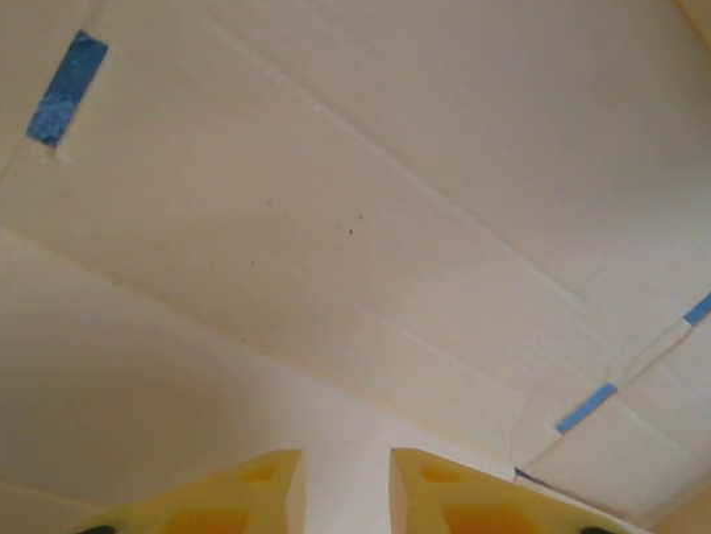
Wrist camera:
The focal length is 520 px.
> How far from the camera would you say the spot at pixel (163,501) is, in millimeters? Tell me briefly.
The depth of the spot at pixel (163,501) is 69 mm.
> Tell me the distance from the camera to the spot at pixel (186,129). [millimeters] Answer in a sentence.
Seen from the camera, the spot at pixel (186,129) lies at a depth of 85 mm.
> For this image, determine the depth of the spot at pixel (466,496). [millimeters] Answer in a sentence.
The camera is separated from the spot at pixel (466,496) by 71 mm.
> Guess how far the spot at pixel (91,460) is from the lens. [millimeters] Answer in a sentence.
Seen from the camera, the spot at pixel (91,460) lies at a depth of 91 mm.
